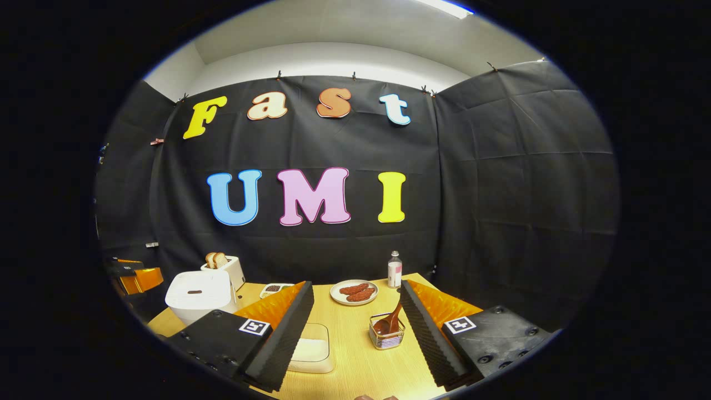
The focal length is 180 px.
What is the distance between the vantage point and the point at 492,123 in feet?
2.186

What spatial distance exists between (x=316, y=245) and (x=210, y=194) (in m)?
0.660

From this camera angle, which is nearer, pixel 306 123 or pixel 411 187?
pixel 306 123

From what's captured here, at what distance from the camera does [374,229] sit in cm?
94.8

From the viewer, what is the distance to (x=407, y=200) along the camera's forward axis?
1.001 metres

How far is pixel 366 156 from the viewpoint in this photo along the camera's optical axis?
3.101ft

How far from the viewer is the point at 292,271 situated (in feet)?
2.734

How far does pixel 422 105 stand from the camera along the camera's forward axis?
3.520 ft

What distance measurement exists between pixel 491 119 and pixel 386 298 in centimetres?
115.3

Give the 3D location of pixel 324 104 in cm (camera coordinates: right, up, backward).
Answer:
(-18.6, 66.8, -88.2)

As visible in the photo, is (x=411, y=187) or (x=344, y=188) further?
(x=411, y=187)

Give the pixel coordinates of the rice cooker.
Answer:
(198, 294)

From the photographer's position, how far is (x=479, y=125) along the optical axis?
755 millimetres

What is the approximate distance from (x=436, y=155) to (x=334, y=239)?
2.914 feet

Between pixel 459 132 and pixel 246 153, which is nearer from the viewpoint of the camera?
pixel 246 153

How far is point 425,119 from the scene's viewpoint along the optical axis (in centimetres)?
106.5

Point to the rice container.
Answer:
(313,354)

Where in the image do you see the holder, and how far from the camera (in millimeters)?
(386, 337), 303 millimeters

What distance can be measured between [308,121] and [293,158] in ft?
0.860

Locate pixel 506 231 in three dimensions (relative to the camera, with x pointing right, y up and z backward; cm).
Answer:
(73.0, -15.2, -62.4)
